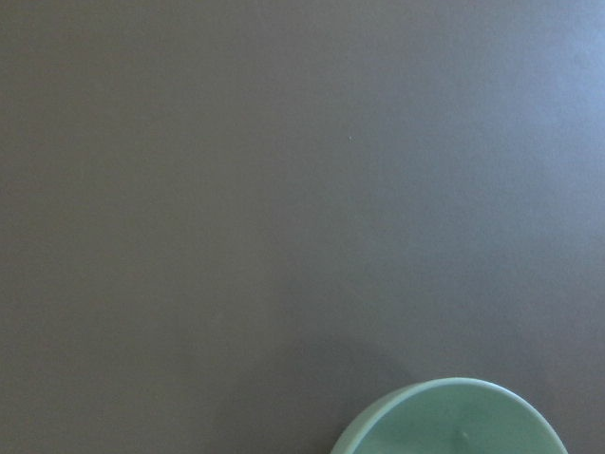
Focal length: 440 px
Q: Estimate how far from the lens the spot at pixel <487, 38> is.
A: 381 mm.
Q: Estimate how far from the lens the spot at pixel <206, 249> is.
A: 269 mm.
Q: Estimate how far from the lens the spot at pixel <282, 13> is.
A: 328 mm.
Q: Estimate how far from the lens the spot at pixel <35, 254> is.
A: 243 mm.
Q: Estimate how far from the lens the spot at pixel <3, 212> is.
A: 243 mm.
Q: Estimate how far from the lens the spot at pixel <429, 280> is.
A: 306 mm.
